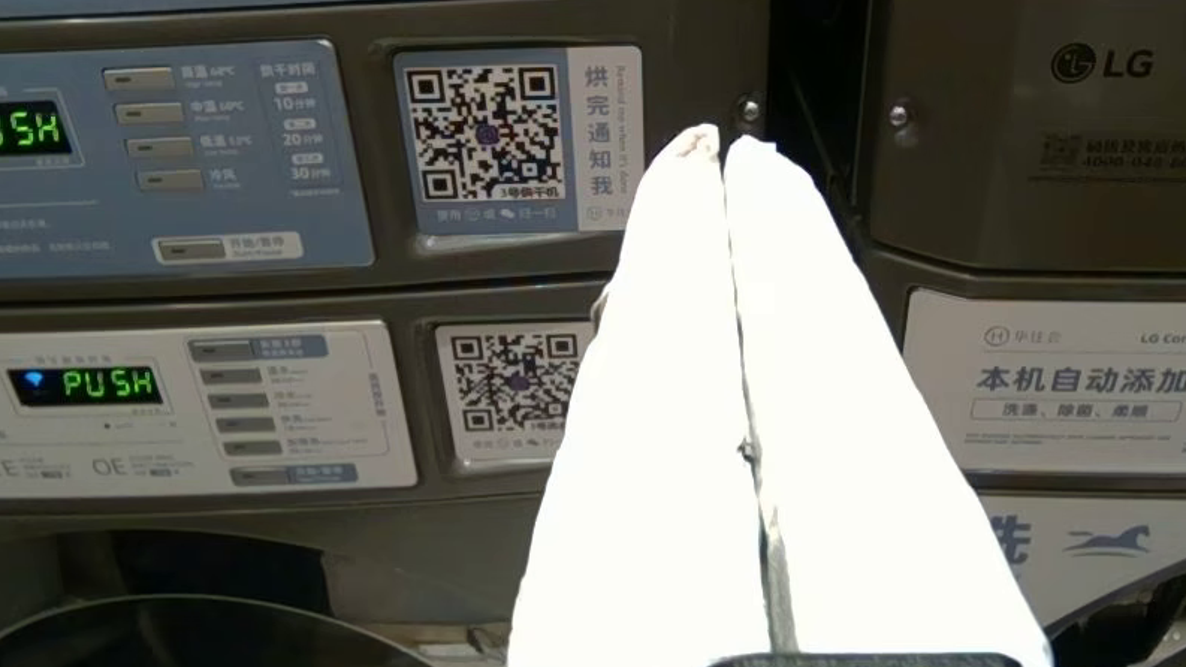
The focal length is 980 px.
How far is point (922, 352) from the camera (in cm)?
47.0
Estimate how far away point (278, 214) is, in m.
0.423
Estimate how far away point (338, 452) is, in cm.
49.5
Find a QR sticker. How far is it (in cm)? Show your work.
Location: (489, 132)
Opposite edges: (406, 148), (642, 138)
Apparent size = sqrt((642 - 406)^2 + (148 - 138)^2) = 236 px
Actual size ≈ 10.0 cm
Distance from the camera = focal length * actual size / apparent size = 980 * 10.0 / 236 = 41.5 cm
